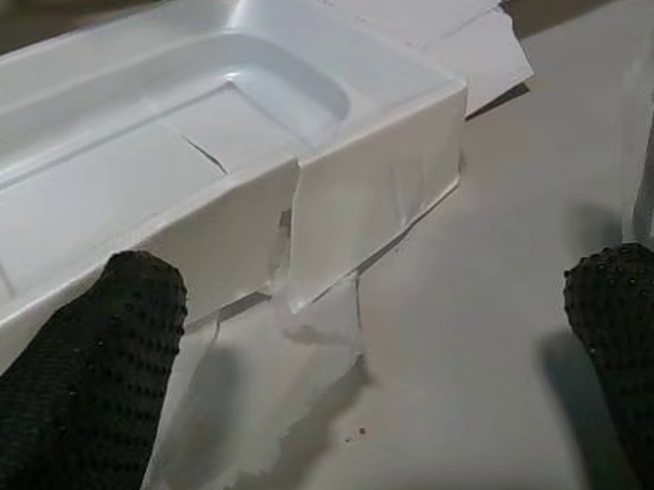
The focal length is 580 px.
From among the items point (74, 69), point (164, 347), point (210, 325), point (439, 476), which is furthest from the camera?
point (74, 69)

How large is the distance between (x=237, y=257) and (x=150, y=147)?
65mm

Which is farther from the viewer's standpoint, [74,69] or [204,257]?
[74,69]

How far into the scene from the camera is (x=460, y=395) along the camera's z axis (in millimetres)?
124

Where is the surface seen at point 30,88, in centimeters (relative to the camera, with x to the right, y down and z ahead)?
(-9.0, -4.8, 17.6)

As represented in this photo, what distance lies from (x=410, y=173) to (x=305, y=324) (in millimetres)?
49

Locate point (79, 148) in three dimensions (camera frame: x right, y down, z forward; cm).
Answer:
(-7.4, -2.9, 17.3)

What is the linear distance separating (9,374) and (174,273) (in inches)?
1.19

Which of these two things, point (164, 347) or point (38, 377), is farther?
point (164, 347)

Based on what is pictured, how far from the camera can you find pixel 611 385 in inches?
3.25

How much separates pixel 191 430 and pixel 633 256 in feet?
0.30

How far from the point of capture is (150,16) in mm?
185

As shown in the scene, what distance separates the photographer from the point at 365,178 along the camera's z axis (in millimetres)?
146

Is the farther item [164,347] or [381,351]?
[381,351]

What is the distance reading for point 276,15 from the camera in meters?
0.19

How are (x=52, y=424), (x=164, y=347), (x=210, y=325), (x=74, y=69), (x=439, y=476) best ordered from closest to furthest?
(x=52, y=424) < (x=164, y=347) < (x=439, y=476) < (x=210, y=325) < (x=74, y=69)

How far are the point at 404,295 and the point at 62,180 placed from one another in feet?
0.34

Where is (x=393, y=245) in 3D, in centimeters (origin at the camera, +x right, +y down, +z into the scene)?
(1.8, 0.0, 15.7)

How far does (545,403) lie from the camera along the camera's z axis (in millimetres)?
120

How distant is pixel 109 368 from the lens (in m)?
0.07

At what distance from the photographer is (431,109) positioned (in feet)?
0.49

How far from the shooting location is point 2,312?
104mm

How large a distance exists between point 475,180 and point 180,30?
0.11m
